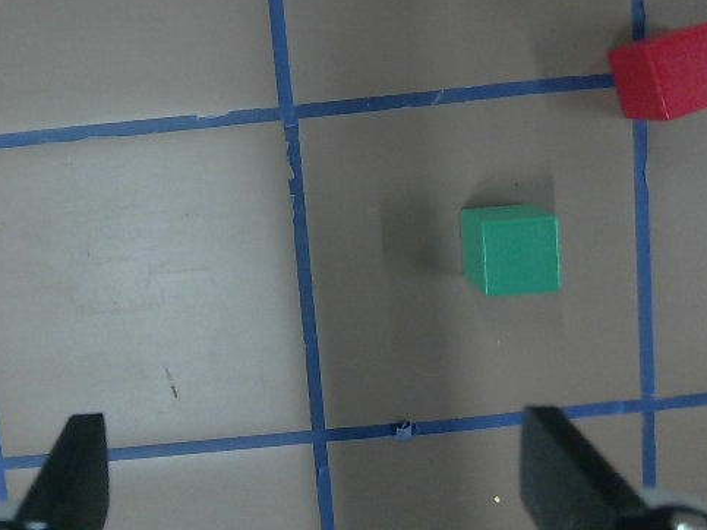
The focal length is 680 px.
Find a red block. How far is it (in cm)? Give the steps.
Position in the image: (666, 75)
Edges: (663, 35), (682, 115)
Apparent size = √((682 - 663)² + (115 - 35)²) = 82 px
True size ≈ 5.0 cm
Distance from the camera = focal length × true size / apparent size = 680 × 5.0 / 82 = 41.5 cm
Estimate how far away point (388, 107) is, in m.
0.47
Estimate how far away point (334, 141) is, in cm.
47.1
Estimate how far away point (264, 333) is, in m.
0.49
